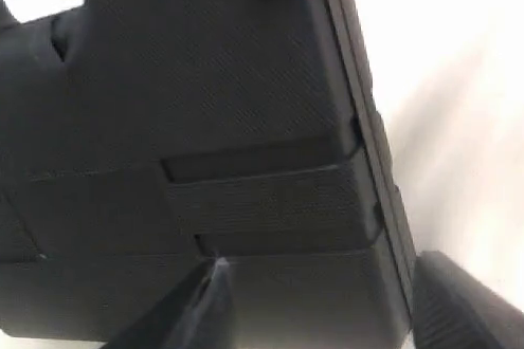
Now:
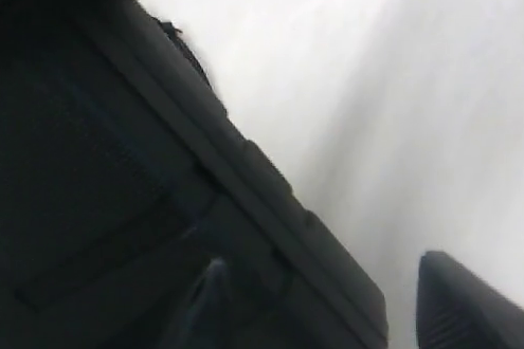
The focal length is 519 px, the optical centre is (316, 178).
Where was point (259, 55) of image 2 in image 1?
hidden
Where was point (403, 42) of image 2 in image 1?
[467, 77]
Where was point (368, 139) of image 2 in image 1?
[424, 158]
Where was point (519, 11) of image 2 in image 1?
out of view
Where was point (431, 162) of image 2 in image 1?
[482, 187]
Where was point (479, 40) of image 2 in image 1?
out of view
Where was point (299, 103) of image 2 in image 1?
hidden
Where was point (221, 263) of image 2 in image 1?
on the gripper
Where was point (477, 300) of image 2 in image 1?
on the gripper
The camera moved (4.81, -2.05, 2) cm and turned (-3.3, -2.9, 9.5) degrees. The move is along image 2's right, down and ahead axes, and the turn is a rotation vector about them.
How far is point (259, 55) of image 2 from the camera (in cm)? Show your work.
Match in image 1: hidden, so can't triangulate
Depth: about 34.5 cm
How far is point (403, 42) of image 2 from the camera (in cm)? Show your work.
Match in image 1: (467, 77)
Lens distortion: small
With the camera's turn undone = (467, 77) rotated by (3.3, 2.9, -9.5) degrees = (476, 17)
Parallax in x = 476 - 403 = 73 px
Pixels from centre = 476 - 316 = 160 px
Depth = (focal length * move right - pixels from centre * move ahead) / parallax = (519 * 4.81 - 160 * 2) / 73 = (2496.39 - 320) / 73 = 2176.39 / 73 = 29.8 cm
